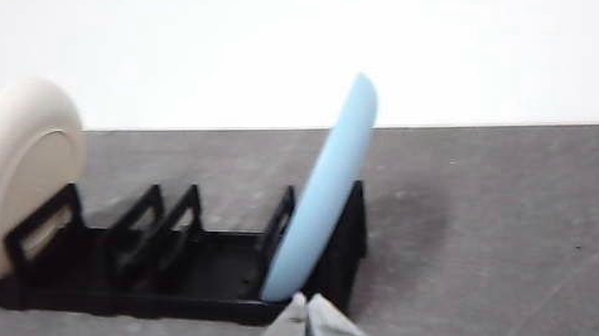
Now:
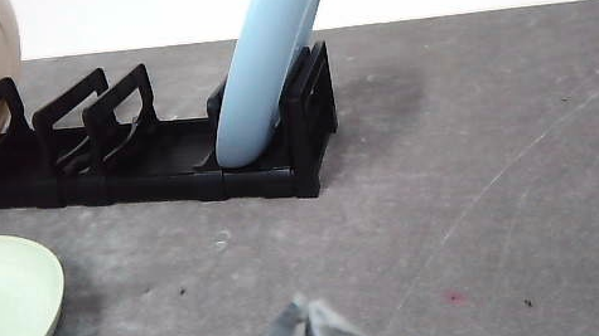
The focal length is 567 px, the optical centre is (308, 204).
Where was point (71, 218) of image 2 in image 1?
[121, 330]
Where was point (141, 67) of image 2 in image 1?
[194, 187]
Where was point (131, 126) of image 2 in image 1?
[180, 235]
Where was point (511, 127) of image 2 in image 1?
[528, 274]
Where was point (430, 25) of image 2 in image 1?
[457, 137]
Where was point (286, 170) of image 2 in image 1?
hidden
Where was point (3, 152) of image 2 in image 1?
[60, 250]
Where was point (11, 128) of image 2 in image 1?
[71, 227]
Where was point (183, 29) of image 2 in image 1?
[225, 116]
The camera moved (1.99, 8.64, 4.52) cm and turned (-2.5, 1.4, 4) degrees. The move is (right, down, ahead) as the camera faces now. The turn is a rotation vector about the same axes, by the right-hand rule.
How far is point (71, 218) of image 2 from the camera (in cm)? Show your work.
Match in image 1: (121, 330)
Lens distortion: small
Without the rotation = (121, 330) rotated by (2.5, -1.4, -4) degrees = (116, 318)
Parallax in y = 318 - 218 = 100 px
Pixels from centre = 318 - 204 = 114 px
Depth = (focal length · move down - pixels from centre · move ahead) / parallax = (567 · 8.64 - 114 · 4.52) / 100 = (4898.88 - 515.28) / 100 = 4383.6 / 100 = 43.8 cm
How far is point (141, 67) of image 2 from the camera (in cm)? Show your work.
Match in image 1: (194, 187)
Lens distortion: small
Without the rotation = (194, 187) rotated by (2.5, -1.4, -4) degrees = (177, 171)
Parallax in y = 171 - 67 = 104 px
Pixels from centre = 171 - 204 = -33 px
Depth = (focal length · move down - pixels from centre · move ahead) / parallax = (567 · 8.64 - (-33) · 4.52) / 104 = (4898.88 - (-149.16)) / 104 = 5048.04 / 104 = 48.5 cm
